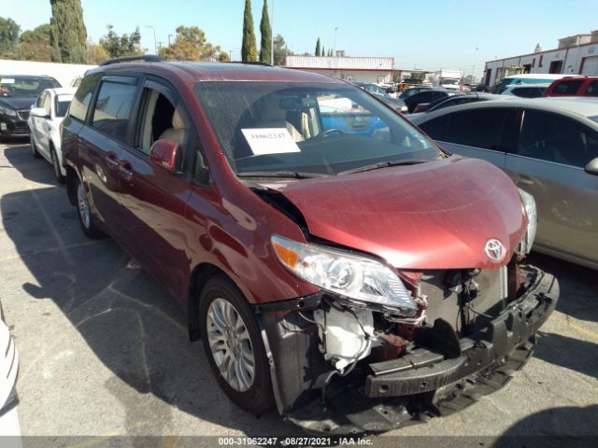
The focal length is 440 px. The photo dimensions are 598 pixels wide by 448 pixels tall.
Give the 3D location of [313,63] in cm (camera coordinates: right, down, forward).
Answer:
(187, -2080, 5641)

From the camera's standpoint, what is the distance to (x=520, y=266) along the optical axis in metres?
2.71

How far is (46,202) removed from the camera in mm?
6699

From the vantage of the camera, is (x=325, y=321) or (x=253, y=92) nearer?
(x=325, y=321)

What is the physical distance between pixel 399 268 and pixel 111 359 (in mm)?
2146

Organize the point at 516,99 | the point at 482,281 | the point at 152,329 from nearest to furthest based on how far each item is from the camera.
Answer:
the point at 482,281 → the point at 152,329 → the point at 516,99

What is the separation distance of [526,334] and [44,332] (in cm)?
328

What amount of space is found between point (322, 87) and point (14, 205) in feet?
17.9

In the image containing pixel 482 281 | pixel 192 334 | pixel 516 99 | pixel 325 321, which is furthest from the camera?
pixel 516 99

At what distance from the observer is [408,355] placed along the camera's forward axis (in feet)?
6.60

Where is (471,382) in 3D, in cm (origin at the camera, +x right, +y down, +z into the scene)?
(87, 80, 221)

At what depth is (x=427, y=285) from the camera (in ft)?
6.94

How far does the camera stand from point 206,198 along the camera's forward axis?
97.6 inches

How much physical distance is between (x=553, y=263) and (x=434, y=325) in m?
3.17

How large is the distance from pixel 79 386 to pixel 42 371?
13.9 inches

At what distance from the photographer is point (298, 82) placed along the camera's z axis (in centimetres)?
332

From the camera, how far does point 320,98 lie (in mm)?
3359

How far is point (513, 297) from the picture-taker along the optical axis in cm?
250

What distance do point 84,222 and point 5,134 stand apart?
899 cm

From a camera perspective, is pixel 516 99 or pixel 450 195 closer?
pixel 450 195

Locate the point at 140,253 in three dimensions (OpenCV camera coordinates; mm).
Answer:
(-1271, 236, 3508)

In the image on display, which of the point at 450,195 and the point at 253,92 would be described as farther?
the point at 253,92

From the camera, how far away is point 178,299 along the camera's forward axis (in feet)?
9.64
